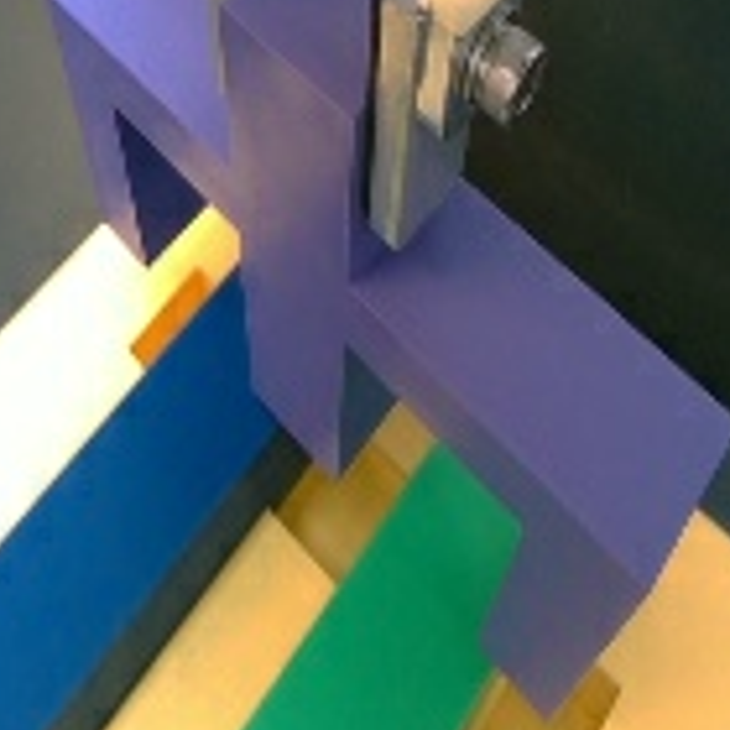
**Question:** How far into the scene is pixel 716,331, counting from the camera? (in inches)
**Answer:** 11.7 in

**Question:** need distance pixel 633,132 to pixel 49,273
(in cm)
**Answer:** 23.2 cm

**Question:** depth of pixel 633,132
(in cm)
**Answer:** 28.5 cm

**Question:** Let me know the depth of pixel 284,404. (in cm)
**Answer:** 21.5 cm

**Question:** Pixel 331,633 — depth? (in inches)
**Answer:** 7.8 in

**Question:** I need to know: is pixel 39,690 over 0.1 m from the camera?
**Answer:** yes

